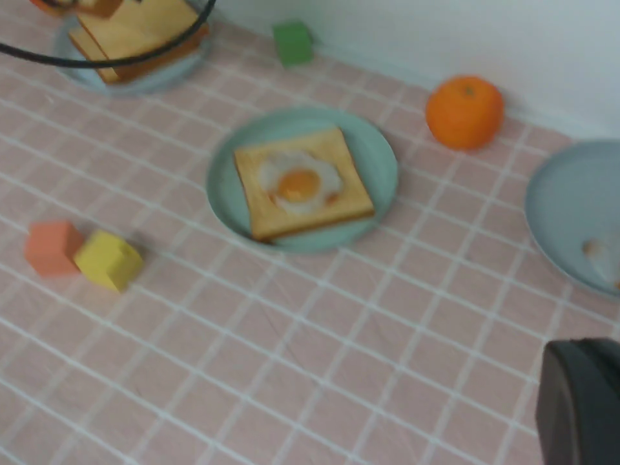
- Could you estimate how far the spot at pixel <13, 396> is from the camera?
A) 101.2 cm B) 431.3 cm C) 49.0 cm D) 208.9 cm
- C
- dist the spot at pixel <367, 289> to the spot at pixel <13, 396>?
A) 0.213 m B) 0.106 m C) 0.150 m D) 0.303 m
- D
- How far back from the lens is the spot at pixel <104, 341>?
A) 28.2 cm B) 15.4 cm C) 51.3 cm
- C
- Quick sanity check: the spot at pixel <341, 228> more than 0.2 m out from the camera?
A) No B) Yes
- B
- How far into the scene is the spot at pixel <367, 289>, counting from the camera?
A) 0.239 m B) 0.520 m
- B
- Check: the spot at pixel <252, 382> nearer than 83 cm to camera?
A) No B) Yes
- B
